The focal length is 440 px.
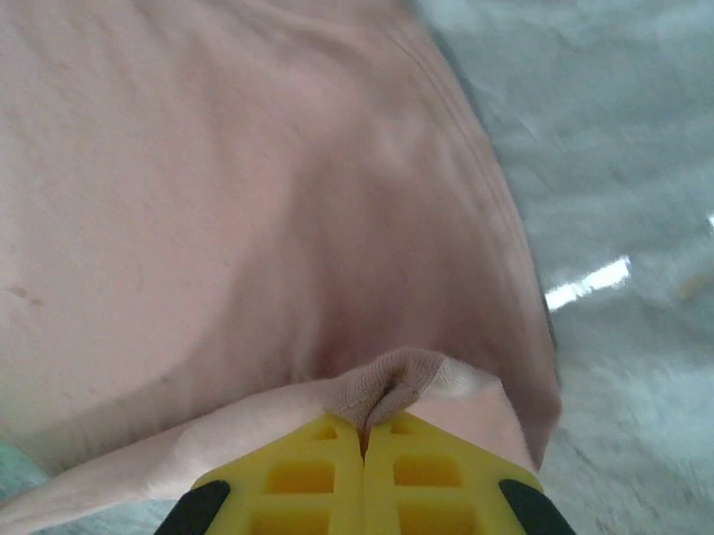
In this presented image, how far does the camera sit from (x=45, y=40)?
197 millimetres

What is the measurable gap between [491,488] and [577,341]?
0.379 ft

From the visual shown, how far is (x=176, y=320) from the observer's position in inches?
10.15

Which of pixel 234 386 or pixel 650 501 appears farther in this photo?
pixel 234 386

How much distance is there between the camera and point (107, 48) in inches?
7.26

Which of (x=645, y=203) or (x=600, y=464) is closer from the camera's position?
(x=645, y=203)

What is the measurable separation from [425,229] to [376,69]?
0.058m

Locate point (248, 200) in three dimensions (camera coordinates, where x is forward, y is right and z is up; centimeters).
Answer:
(19.2, -4.9, 3.0)

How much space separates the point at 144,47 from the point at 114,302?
166mm

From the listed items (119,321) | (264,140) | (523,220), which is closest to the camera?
(523,220)

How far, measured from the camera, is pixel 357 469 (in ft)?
0.220

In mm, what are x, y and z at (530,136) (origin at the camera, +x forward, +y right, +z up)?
(133, 53, 40)

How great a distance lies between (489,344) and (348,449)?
0.112 metres

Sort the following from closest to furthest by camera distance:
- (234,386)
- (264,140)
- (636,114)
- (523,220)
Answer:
(636,114)
(523,220)
(264,140)
(234,386)

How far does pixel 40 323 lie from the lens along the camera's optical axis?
0.338 metres

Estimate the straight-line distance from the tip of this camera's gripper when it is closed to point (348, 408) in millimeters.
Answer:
13

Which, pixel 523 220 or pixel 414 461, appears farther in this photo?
pixel 523 220

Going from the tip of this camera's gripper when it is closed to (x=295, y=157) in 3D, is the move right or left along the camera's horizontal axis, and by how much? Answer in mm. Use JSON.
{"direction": "left", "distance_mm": 26}

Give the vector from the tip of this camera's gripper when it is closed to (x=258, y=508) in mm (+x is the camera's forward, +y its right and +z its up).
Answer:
(-35, -15, 3)

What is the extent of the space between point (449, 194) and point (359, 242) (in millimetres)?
43

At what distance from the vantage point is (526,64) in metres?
0.125

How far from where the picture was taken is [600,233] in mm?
138

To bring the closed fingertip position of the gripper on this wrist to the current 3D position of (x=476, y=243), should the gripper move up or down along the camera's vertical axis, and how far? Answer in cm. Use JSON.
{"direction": "up", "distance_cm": 4.4}

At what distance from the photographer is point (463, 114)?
0.452 feet

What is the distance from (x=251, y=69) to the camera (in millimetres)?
161

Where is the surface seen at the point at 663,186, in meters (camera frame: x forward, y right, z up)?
(0.125, 0.088, 0.024)

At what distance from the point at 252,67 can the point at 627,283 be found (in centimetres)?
15.2
